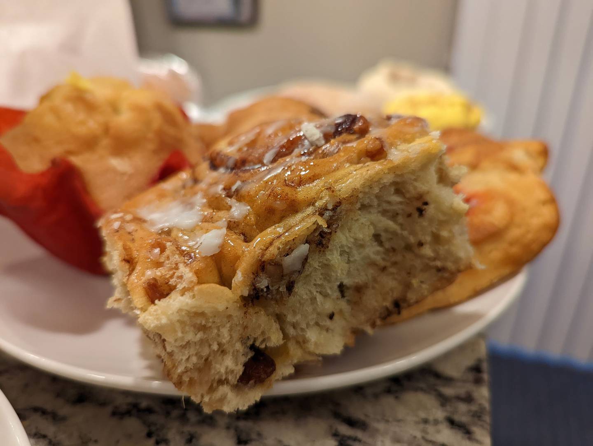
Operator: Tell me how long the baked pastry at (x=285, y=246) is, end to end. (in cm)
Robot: 8.5 cm.
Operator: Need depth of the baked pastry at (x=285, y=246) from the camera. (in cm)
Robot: 11.8 cm.
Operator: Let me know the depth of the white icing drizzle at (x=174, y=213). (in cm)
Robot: 13.6 cm.
